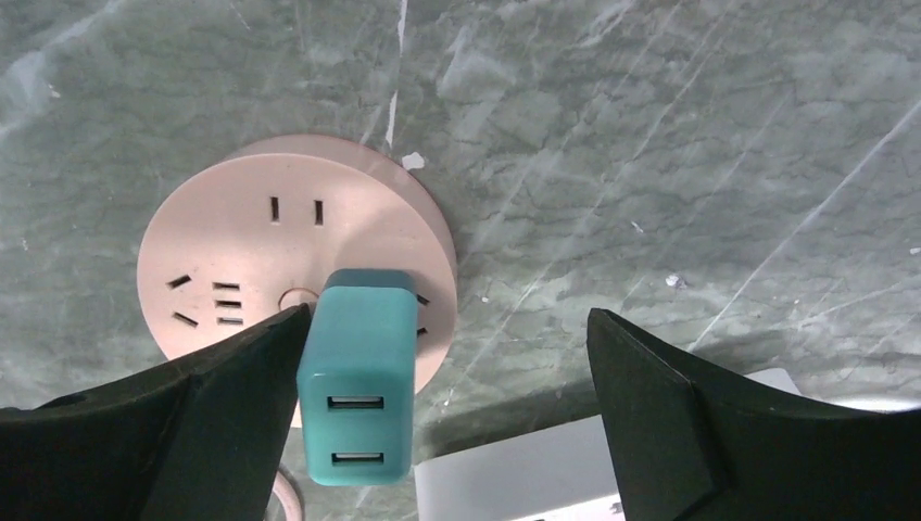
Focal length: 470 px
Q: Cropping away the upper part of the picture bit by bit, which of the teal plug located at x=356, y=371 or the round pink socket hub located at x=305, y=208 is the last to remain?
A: the teal plug
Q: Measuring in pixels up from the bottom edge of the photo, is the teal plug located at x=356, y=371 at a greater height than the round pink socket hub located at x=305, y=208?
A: no
